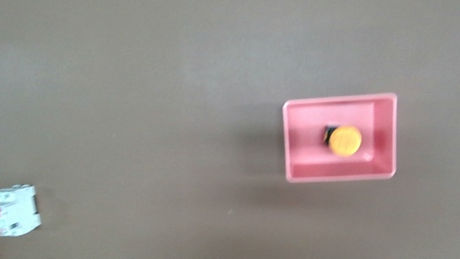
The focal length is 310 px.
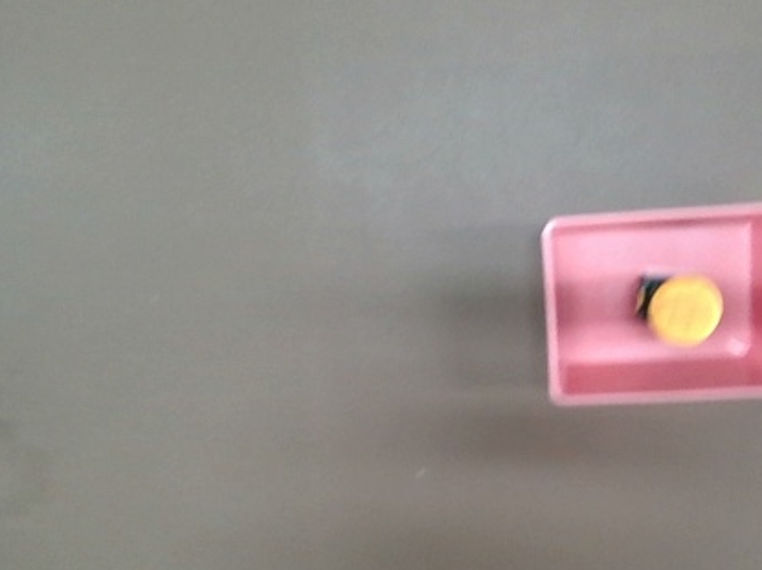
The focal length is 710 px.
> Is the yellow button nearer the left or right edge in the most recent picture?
Right
